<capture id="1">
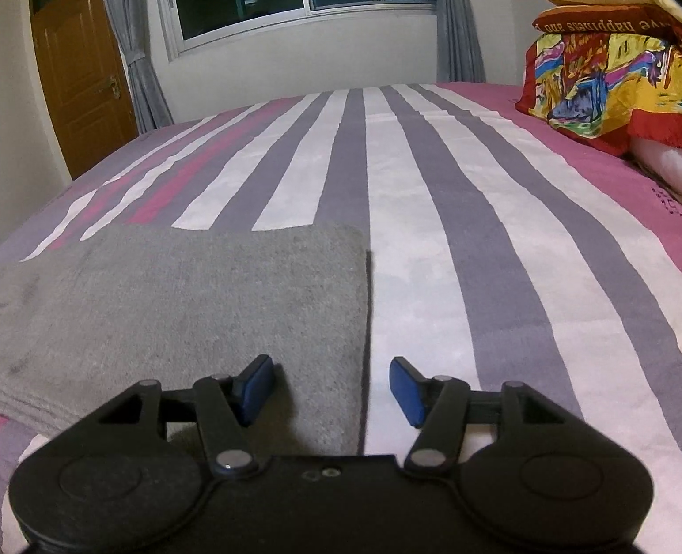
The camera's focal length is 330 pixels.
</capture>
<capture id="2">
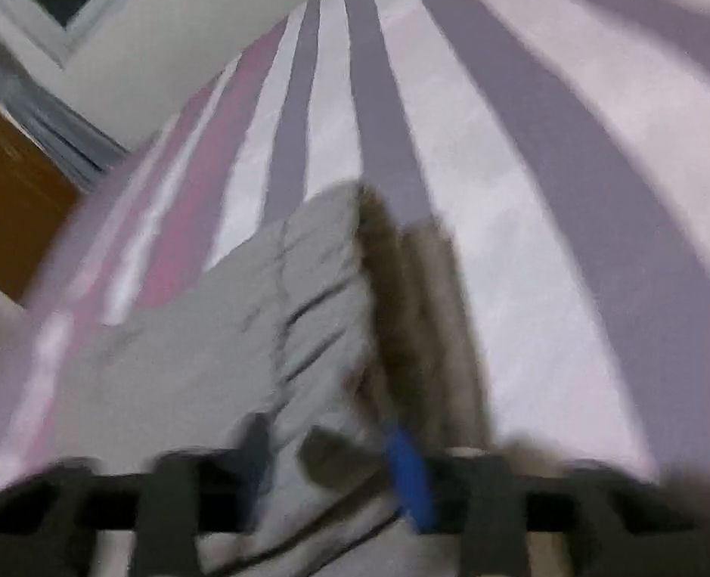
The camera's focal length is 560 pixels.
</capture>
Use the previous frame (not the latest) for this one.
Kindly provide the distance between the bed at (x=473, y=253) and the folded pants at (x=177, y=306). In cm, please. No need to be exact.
21
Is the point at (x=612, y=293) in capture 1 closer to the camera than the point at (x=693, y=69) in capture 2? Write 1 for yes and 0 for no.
1
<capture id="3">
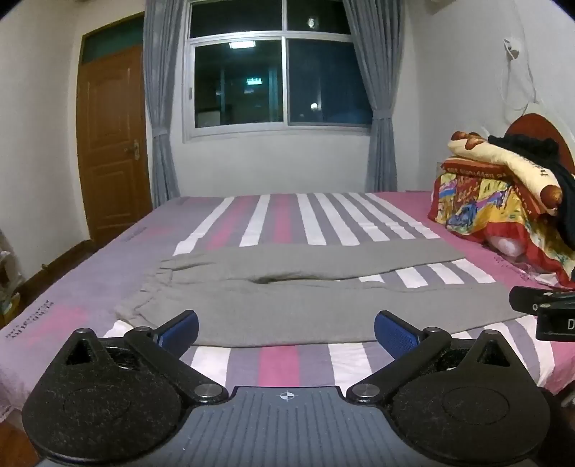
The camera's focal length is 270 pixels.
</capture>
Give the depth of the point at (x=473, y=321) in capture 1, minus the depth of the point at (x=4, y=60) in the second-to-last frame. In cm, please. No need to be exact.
-157
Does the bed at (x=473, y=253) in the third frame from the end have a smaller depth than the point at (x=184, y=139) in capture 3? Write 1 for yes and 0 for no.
1
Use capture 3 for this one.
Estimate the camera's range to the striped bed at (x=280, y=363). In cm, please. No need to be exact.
38
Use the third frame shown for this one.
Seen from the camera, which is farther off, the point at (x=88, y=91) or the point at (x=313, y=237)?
point at (x=88, y=91)
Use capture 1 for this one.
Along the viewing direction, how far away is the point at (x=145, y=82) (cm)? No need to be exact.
148
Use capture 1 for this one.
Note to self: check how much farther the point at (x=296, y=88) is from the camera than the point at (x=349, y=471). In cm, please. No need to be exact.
164
